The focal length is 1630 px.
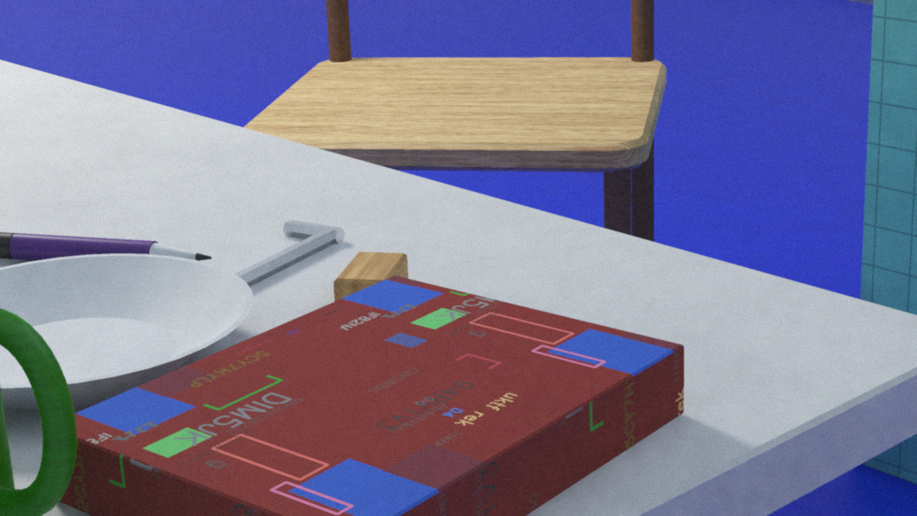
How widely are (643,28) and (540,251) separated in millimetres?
1223

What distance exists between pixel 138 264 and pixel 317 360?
17.0 centimetres

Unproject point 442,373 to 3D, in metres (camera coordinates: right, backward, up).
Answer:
(-0.006, -0.581, -0.041)

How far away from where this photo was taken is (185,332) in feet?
2.263

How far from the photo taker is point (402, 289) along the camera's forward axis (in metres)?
0.665

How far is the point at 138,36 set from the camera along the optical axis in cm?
471.7

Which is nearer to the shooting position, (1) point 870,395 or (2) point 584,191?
(1) point 870,395

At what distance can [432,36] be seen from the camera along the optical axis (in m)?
4.540

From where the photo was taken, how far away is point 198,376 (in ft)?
1.927

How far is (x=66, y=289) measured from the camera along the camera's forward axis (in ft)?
2.389

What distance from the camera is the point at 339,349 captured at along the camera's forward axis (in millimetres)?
607

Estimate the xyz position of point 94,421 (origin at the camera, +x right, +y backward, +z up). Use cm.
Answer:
(-12.3, -55.3, -5.5)

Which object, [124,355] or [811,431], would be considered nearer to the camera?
[811,431]

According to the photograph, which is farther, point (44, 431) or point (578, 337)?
point (578, 337)

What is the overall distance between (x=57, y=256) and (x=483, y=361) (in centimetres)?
29.4

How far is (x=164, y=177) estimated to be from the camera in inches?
37.17

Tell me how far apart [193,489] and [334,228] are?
32.1cm
